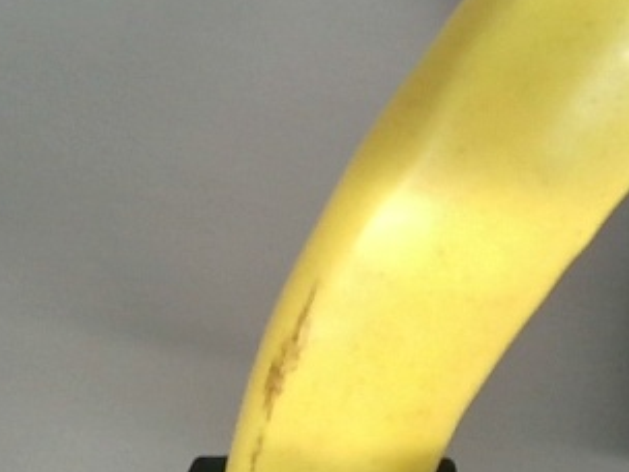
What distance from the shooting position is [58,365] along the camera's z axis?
42.5cm

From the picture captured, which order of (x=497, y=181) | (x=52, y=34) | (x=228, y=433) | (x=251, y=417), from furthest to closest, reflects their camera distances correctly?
(x=228, y=433) → (x=52, y=34) → (x=251, y=417) → (x=497, y=181)

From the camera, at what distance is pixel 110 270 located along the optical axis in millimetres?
399

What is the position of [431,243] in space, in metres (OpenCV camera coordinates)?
(0.018, 0.001, 0.119)

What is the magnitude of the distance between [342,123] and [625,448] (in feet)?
0.70

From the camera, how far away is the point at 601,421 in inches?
15.23

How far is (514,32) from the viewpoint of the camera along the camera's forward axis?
0.11 metres

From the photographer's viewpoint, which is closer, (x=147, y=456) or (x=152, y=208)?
(x=152, y=208)

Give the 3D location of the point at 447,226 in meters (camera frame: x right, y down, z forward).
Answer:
(0.020, -0.001, 0.118)

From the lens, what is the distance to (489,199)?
0.378 feet

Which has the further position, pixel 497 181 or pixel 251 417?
pixel 251 417

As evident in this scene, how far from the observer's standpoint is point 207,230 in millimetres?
382

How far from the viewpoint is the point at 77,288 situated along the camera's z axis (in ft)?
1.33

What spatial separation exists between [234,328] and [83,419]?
10.4cm

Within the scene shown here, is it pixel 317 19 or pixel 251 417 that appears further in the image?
pixel 317 19

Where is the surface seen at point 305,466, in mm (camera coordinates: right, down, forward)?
(-1, 39, 135)

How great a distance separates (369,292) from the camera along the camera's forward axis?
0.12 metres

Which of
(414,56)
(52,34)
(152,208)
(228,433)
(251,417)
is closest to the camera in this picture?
(251,417)

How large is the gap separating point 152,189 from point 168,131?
3.0 cm

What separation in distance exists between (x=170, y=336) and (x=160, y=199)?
72mm

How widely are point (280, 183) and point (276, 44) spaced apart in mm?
62

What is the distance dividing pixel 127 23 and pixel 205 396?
0.19 meters

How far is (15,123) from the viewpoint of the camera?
379 mm
